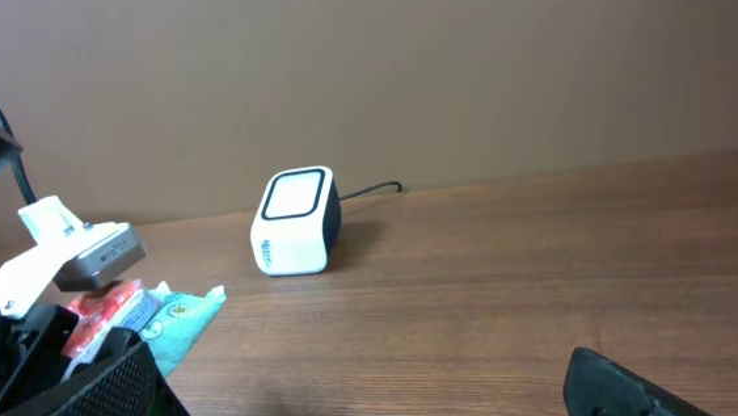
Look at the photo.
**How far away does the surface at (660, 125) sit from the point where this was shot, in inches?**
20.9in

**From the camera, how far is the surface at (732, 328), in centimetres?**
30.2cm

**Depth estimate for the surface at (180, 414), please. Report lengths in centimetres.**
23.7cm

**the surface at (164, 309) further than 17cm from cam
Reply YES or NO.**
YES

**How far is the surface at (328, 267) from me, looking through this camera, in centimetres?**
49.1cm

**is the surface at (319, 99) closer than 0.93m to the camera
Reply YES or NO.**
YES

